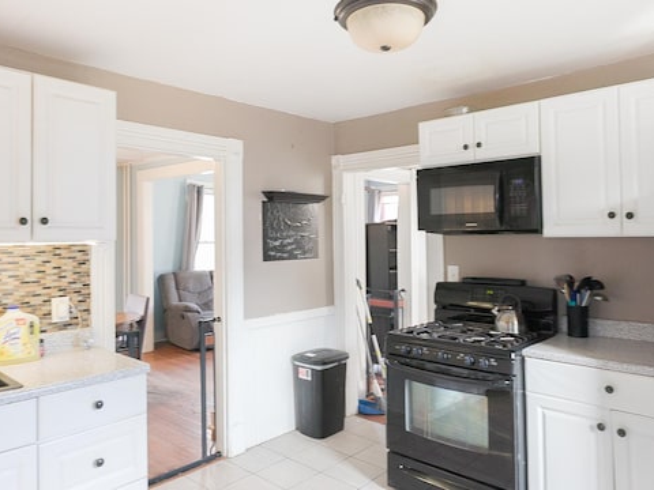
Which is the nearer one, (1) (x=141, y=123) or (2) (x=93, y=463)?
(2) (x=93, y=463)

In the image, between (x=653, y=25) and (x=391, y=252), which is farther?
(x=391, y=252)

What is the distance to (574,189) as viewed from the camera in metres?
2.64

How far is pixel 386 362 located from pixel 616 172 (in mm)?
1580

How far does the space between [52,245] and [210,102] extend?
1339mm

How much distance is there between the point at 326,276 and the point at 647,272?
2188 mm

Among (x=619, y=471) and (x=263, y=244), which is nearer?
(x=619, y=471)

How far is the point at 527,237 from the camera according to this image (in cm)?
310

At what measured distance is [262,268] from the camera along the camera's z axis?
3557mm

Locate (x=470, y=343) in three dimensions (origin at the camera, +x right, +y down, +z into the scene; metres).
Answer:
(0.75, 0.51, 2.60)

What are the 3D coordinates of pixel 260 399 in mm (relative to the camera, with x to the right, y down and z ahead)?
(-476, 1110, 3541)

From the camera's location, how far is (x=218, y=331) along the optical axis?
10.9ft

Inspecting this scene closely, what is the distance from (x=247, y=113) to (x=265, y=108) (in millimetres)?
165

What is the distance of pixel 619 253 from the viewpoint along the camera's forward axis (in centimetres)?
278

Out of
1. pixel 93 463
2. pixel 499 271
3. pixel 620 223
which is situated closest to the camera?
pixel 93 463

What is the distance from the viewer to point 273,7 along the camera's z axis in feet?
6.68

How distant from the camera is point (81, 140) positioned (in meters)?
2.26

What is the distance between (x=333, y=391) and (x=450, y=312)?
1067 mm

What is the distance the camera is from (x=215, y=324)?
3347mm

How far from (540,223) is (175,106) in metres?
2.25

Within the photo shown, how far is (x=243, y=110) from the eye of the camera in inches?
135

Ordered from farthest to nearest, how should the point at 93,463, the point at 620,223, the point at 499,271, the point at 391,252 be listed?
the point at 391,252
the point at 499,271
the point at 620,223
the point at 93,463

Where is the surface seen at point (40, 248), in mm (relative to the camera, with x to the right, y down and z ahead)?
(-1479, 18, 2512)
